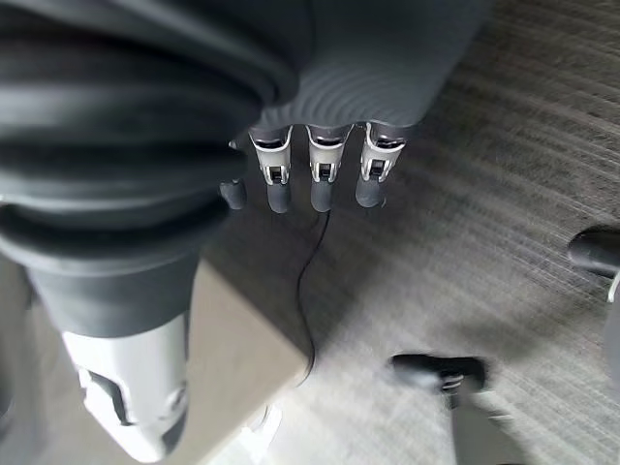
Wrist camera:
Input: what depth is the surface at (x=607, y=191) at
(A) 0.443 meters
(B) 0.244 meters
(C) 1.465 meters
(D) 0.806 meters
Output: (A) 0.443 meters
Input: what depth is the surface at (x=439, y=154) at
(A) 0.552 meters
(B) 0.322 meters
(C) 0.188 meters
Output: (A) 0.552 meters
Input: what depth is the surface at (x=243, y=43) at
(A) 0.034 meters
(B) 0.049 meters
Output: (B) 0.049 meters
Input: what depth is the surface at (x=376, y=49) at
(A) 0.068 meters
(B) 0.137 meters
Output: (A) 0.068 meters
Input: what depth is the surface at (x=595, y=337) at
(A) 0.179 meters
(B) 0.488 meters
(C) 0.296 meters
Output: (B) 0.488 meters
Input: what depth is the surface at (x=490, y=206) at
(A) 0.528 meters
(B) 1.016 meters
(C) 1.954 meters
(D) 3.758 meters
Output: (A) 0.528 meters
